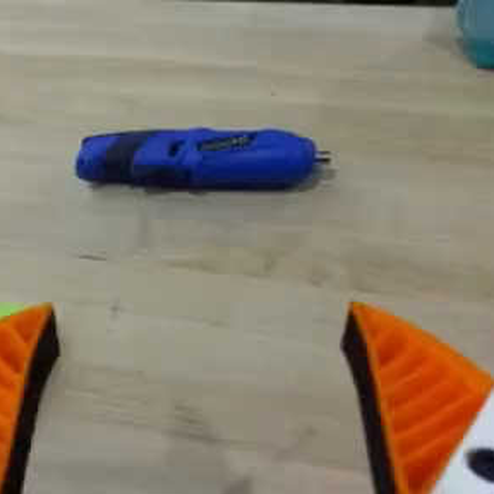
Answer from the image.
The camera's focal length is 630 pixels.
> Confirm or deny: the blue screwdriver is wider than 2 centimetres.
yes
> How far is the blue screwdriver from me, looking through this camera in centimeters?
approx. 50.9 centimetres
